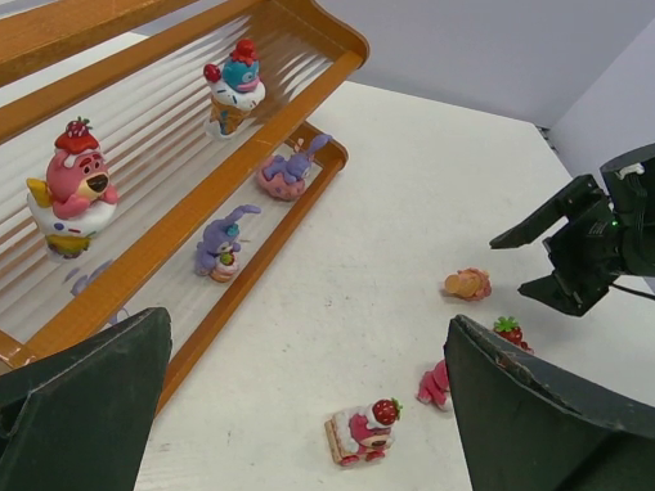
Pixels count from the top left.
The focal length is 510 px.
In the wrist camera image, does the purple bunny @ (220, 234) need to be moved right or left to be at the strawberry cake toy @ (72, 205)? left
Which way, closer to the camera or farther from it, must the strawberry cake toy @ (72, 205) be carried to arrive at the purple bunny @ (220, 234)? farther
